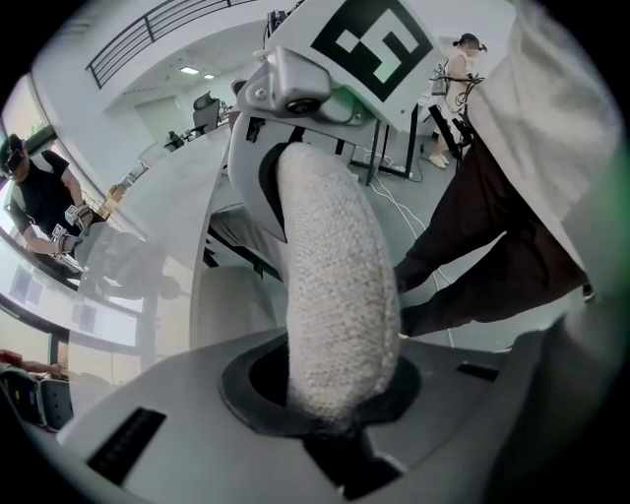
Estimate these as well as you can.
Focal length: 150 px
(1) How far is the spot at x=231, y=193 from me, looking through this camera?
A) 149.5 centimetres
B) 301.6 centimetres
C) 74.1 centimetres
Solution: A
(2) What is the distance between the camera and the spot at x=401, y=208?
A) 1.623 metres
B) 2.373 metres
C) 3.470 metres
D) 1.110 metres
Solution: D
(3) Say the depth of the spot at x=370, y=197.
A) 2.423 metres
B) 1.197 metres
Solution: B
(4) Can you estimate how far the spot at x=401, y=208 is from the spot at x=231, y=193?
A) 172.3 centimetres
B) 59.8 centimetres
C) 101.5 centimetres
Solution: A
